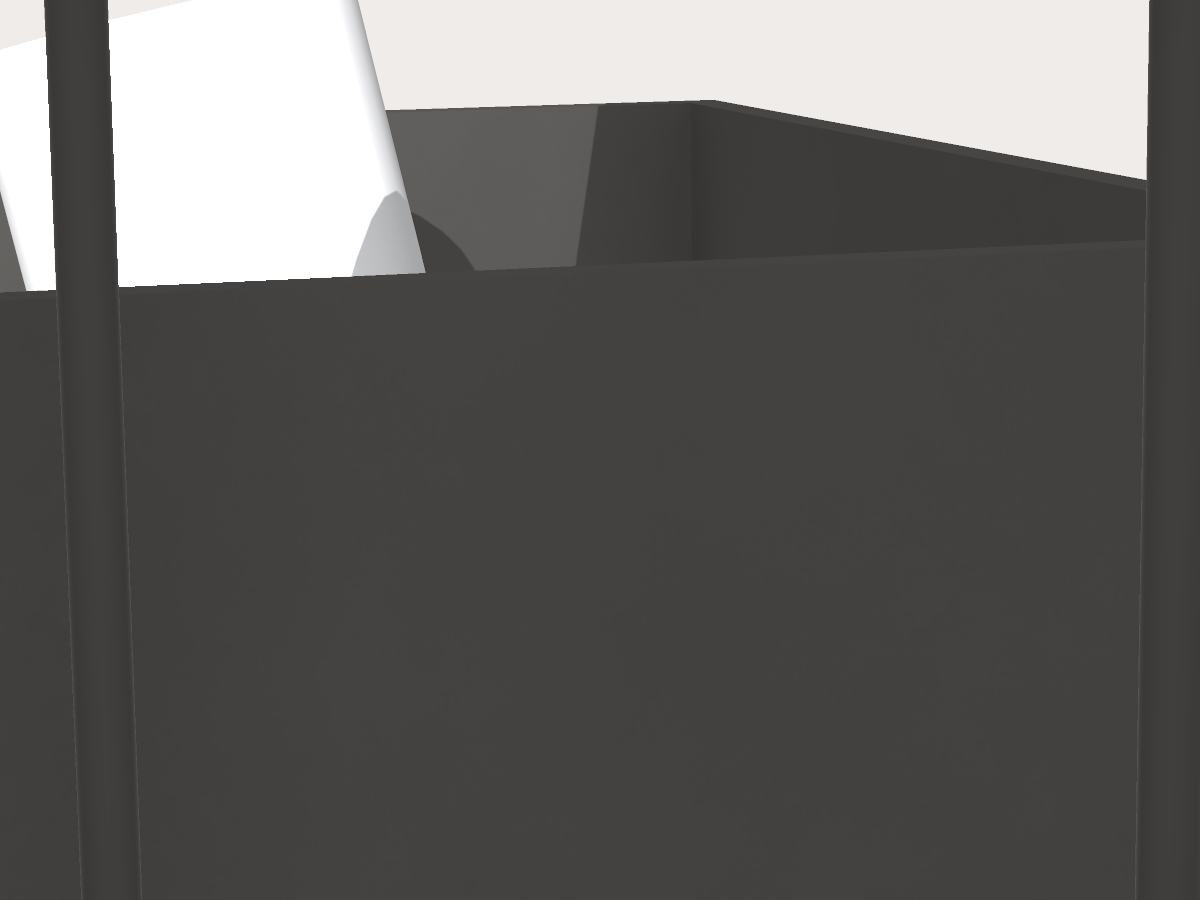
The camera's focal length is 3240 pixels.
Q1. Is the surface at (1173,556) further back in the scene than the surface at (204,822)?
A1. No

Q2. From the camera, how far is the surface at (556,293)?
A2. 0.492 m

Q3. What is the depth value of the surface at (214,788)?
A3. 0.490 m

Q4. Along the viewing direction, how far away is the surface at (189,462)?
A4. 0.481 m

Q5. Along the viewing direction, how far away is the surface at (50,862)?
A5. 0.484 m

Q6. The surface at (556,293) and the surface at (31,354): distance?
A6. 0.079 m

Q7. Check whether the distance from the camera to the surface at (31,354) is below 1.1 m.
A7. Yes

